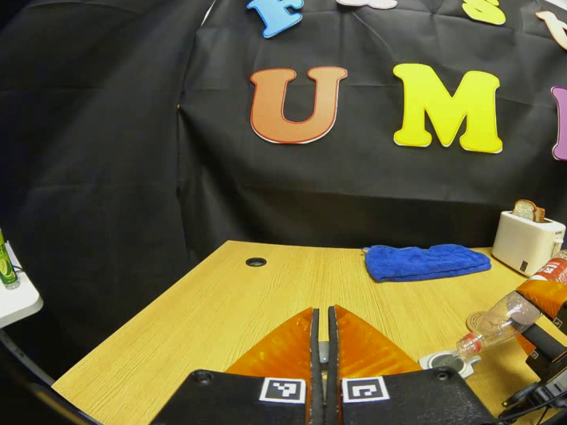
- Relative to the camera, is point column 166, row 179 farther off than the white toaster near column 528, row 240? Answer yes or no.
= Yes.
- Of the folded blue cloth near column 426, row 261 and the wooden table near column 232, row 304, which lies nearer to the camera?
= wooden table
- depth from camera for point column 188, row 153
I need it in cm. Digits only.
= 82.9
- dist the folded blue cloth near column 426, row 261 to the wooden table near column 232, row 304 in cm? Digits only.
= 46.4
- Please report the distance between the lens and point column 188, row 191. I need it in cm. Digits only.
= 85.0
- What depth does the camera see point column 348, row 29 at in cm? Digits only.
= 65.0
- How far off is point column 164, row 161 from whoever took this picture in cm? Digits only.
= 77.4
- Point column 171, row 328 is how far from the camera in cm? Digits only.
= 34.0
